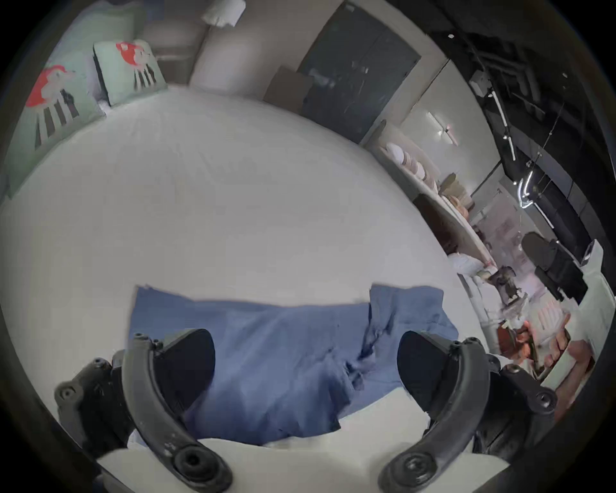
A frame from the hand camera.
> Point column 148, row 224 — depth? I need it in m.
0.171 meters.
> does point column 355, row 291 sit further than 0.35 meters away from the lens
No.
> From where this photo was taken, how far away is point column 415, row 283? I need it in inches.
14.7 inches.
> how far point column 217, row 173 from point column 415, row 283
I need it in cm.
47.6 centimeters.
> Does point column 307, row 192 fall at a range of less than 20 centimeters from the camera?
No.
